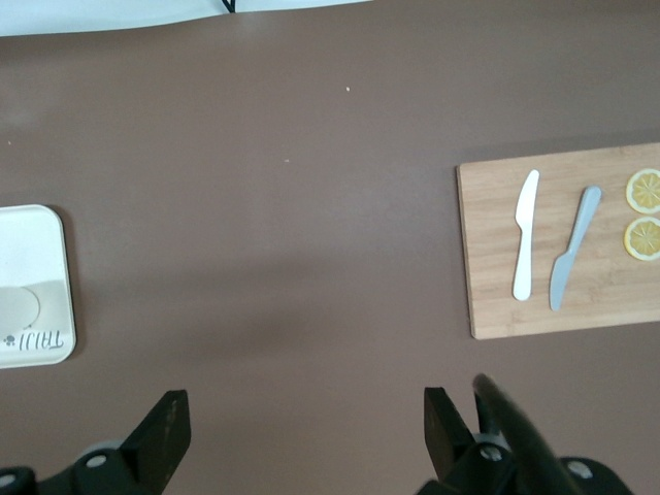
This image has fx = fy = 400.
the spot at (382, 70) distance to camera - 535 mm
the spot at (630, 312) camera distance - 537 mm
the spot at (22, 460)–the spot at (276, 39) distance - 688 mm
